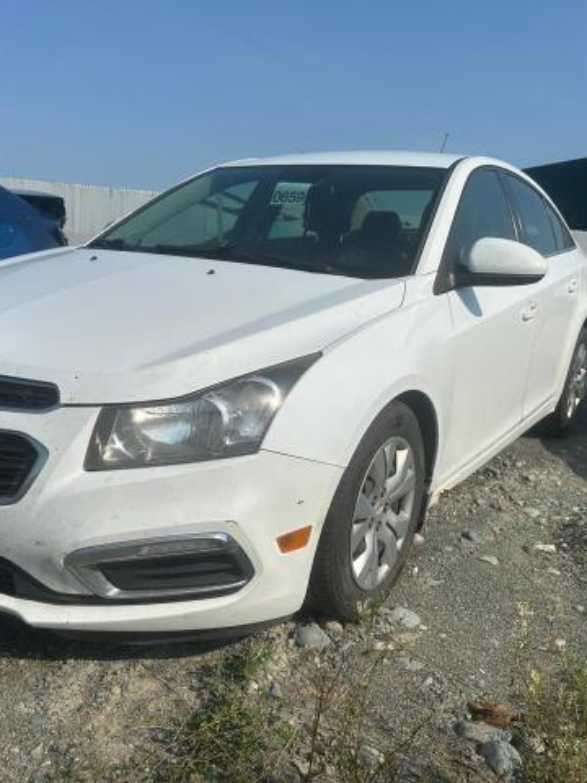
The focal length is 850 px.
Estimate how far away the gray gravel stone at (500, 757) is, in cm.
211.2
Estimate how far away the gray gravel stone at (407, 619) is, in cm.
282.6
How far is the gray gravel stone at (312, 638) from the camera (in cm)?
260.8
